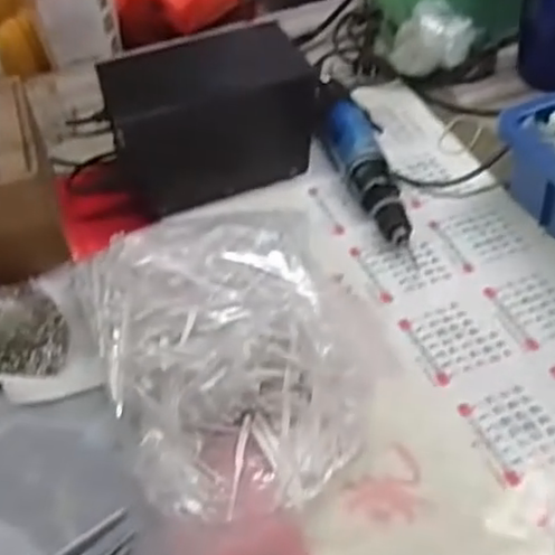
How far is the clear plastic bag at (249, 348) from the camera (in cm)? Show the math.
Edge pixels: (198, 216), (291, 510)
Physical span ≈ 20.1 cm
Span in pixels = √((291 - 198)² + (510 - 216)²) = 308 px
Focal length ≈ 740 px
Distance from the camera = focal length · physical span / span in pixels = 740 · 20.1 / 308 = 48.3 cm
